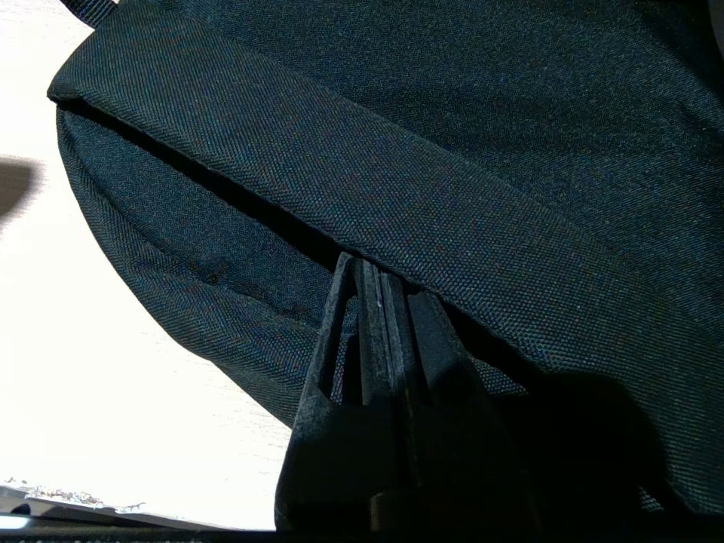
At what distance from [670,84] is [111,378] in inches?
9.35

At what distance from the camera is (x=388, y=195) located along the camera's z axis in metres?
0.109

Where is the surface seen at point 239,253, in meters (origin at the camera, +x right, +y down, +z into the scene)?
(-0.037, -0.005, 0.145)

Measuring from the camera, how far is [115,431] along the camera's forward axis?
0.614 ft

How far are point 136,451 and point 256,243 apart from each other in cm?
10.3

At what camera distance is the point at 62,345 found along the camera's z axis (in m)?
0.205

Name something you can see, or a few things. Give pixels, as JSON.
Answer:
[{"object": "bag", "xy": [455, 151]}]

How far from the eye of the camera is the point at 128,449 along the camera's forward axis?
184mm

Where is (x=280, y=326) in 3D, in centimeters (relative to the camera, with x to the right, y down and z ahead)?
(-2.3, 1.6, 13.9)

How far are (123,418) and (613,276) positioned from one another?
18.0 centimetres

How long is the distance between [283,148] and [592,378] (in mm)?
83

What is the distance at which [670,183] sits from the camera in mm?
154

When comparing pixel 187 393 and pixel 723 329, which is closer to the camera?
pixel 723 329

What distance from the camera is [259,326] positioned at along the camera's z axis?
13.9 cm

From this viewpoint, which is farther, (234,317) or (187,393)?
(187,393)

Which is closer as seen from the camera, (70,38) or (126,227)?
(126,227)

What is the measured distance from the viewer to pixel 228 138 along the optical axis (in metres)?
0.116

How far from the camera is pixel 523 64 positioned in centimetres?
17.4
